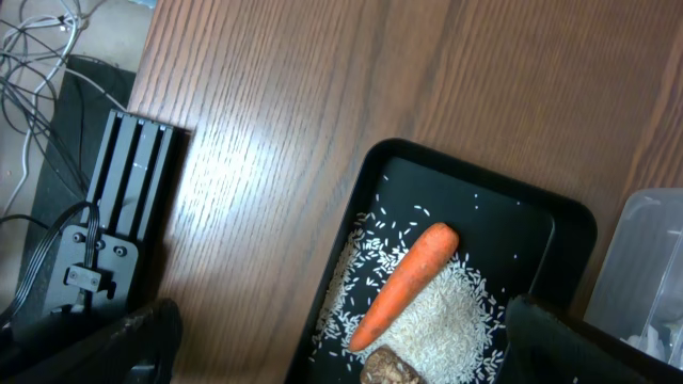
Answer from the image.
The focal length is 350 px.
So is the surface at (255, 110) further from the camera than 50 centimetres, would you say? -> No
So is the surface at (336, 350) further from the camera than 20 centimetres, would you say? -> Yes
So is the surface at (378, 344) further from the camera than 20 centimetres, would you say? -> Yes
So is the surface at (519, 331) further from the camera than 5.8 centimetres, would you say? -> Yes
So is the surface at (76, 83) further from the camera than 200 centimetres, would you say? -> No
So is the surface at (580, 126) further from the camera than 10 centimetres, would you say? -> Yes
